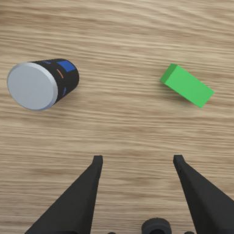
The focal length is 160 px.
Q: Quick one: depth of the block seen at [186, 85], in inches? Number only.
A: 11.3
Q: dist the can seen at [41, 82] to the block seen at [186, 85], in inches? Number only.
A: 9.2
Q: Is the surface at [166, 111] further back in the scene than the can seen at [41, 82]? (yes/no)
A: yes
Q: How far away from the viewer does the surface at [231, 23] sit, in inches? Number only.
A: 11.3
